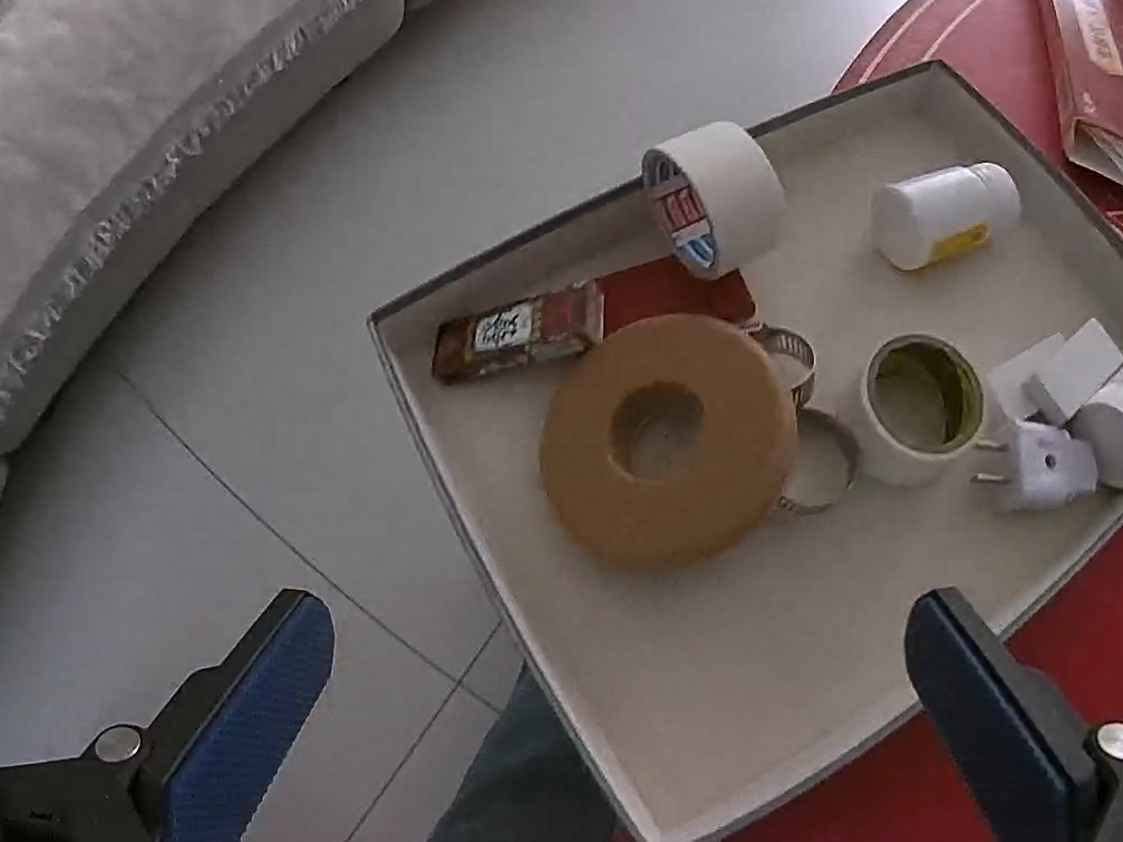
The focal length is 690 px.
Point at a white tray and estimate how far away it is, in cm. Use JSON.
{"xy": [718, 684], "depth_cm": 20.6}
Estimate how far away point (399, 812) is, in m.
0.570
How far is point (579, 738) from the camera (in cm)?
17.6
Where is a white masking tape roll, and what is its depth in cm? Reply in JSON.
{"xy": [712, 185], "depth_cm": 21.1}
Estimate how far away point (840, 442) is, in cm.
22.6
